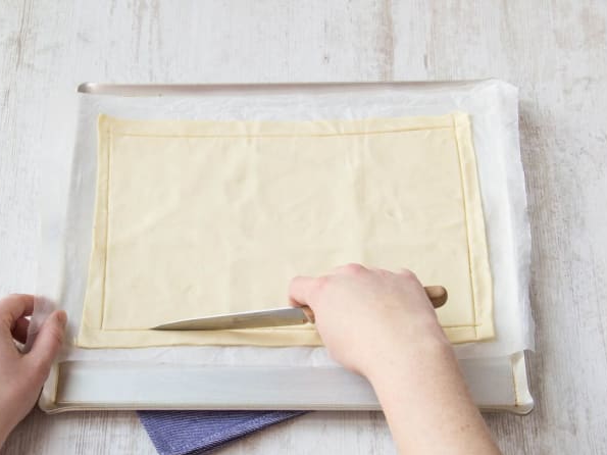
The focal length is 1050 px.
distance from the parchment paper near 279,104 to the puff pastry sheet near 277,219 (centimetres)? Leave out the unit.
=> 11.1
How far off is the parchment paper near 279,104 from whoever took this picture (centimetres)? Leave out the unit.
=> 88.8
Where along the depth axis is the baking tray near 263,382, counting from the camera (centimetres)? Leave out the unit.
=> 79.1
